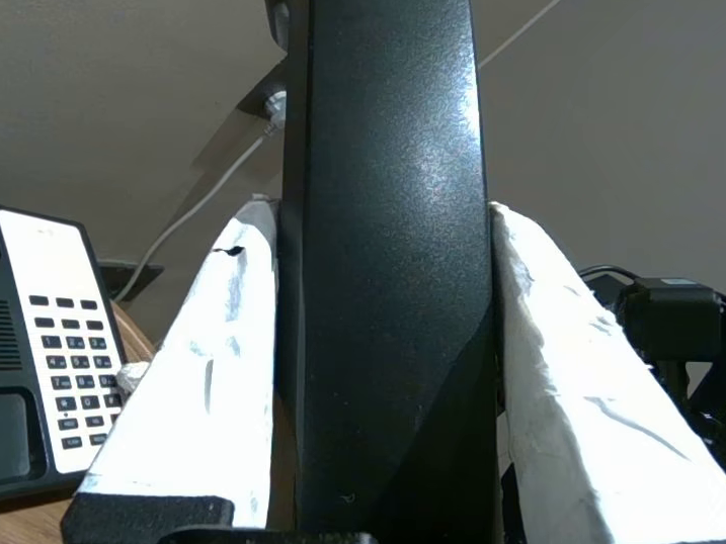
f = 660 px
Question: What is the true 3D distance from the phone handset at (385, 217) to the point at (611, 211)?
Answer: Approximately 0.827 metres.

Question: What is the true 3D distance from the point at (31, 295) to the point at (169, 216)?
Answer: Approximately 0.422 metres.

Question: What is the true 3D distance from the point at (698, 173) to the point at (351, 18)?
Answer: Approximately 0.821 metres.

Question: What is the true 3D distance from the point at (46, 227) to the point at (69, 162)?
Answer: Approximately 0.183 metres.

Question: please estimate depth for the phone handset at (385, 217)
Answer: About 0.107 metres from the camera.

